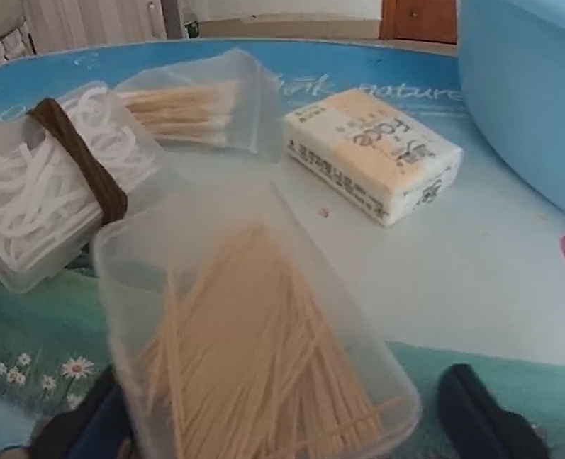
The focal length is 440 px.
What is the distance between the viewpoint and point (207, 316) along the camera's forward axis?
11.9 cm

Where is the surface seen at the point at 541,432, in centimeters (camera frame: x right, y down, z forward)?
(7.8, 6.0, 10.3)

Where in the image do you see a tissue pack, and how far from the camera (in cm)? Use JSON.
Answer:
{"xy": [371, 154], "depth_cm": 15.9}

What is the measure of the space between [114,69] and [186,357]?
24.7cm

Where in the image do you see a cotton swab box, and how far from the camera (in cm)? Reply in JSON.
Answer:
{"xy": [193, 111], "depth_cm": 19.9}

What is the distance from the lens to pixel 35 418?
110 mm

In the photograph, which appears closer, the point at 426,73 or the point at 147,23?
the point at 426,73

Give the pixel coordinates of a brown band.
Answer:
[83,162]

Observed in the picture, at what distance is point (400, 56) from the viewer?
0.276 metres

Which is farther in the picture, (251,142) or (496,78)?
(251,142)

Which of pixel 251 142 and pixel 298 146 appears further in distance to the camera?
pixel 251 142

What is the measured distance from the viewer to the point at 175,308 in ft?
0.400

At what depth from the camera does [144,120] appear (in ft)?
0.649

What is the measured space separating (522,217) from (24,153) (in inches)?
7.70

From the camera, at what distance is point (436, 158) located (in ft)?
0.522

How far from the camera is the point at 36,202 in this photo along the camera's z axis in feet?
0.436

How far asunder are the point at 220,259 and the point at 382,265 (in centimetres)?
5.7

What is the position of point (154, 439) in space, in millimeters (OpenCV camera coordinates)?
(-31, 51, 94)

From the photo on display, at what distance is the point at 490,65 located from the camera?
158 mm

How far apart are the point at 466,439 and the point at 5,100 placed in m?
0.346
